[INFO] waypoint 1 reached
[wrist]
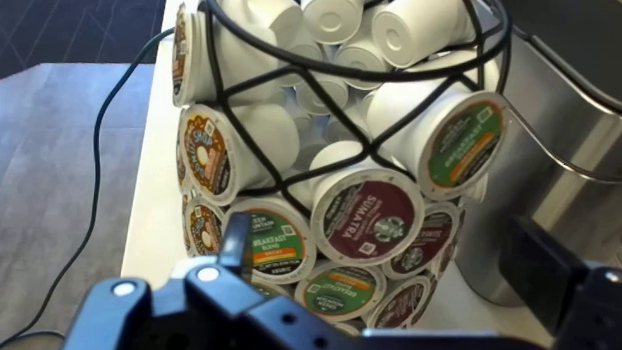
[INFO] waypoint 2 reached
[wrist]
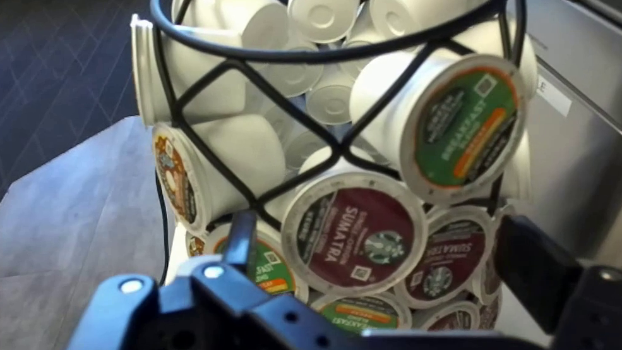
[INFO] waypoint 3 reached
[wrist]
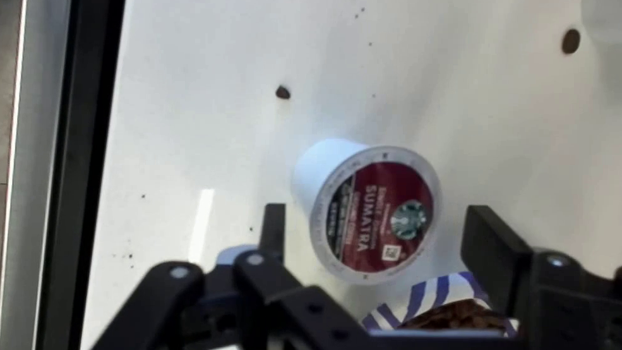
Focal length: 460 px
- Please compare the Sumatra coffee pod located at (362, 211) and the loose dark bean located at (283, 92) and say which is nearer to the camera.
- the Sumatra coffee pod
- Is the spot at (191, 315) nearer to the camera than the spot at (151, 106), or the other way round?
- the spot at (191, 315)
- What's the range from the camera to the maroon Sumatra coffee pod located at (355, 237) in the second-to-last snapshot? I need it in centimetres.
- 16.3 centimetres
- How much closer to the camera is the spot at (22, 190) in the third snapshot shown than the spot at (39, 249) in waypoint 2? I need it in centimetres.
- 144.6 centimetres
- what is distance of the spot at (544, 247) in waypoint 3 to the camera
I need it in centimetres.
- 24.9 centimetres
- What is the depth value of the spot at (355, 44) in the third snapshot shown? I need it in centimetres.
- 18.7 centimetres
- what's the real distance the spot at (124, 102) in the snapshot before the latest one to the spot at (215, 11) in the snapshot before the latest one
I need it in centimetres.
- 235.4 centimetres
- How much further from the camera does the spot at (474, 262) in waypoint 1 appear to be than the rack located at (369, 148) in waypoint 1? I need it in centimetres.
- 22.9 centimetres
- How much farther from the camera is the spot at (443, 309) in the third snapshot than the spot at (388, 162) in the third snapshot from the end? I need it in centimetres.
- 3.2 centimetres
